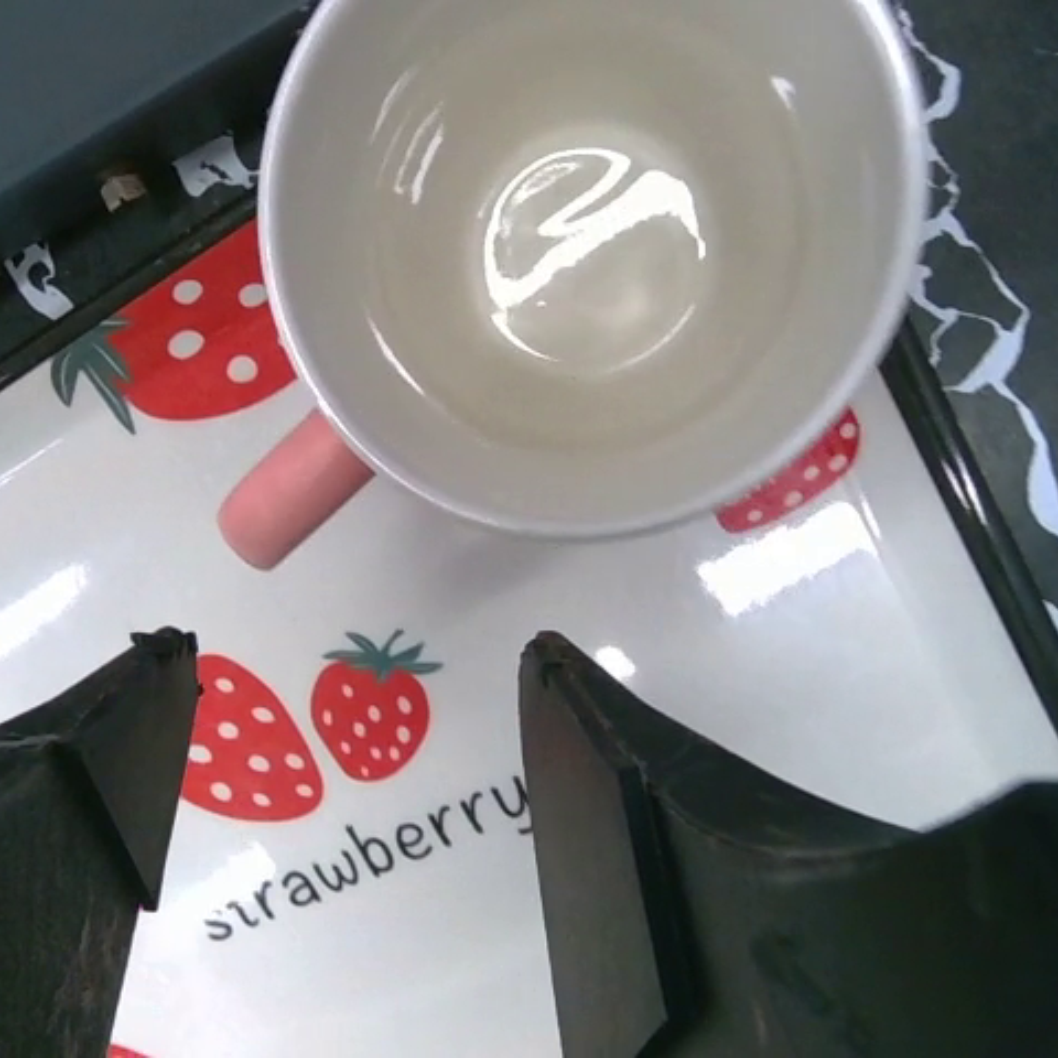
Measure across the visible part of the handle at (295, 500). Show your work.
Physical size ~ 1.4 cm
Endpoints: (257, 462), (321, 526)
Size in the image = sqrt((321 - 257)**2 + (526 - 462)**2) = 91 px
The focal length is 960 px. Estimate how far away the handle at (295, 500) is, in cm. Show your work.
Depth = focal length * physical size / size in the image = 960 * 1.4 / 91 = 14.8 cm
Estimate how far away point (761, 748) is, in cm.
23.4
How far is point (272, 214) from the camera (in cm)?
12.3
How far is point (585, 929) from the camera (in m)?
0.098
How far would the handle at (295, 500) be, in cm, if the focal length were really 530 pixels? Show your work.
Depth = focal length * physical size / size in the image = 530 * 1.4 / 91 = 8.2 cm
